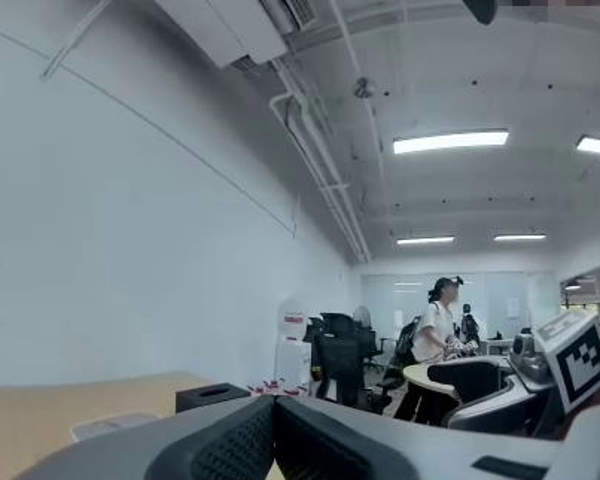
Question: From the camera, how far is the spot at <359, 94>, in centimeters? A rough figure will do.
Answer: 167 centimeters

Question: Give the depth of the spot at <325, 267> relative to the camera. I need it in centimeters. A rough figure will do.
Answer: 374 centimeters

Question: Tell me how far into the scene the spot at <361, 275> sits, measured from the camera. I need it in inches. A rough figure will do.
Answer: 208 inches

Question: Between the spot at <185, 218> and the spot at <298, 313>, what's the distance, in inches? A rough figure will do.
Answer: 56 inches

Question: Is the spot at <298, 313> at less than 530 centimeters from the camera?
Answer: yes

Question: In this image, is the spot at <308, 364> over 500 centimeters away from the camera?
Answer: no

